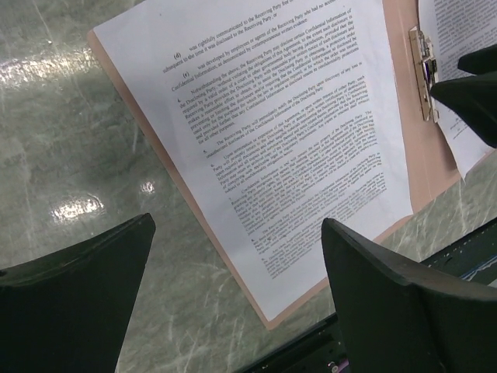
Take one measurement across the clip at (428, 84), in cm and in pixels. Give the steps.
Physical span ≈ 9.9 cm
Edge pixels: (419, 30), (435, 123)
Span in pixels = √((435 − 419)² + (123 − 30)²) = 94 px
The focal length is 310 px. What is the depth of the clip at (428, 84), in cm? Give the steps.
Distance from the camera = focal length × physical span ÷ span in pixels = 310 × 9.9 ÷ 94 = 32.6 cm
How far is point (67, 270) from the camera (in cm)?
8.2
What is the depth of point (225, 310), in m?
0.29
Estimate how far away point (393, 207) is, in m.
0.35
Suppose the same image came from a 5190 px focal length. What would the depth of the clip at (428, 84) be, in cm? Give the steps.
Distance from the camera = focal length × physical span ÷ span in pixels = 5190 × 9.9 ÷ 94 = 546.6 cm
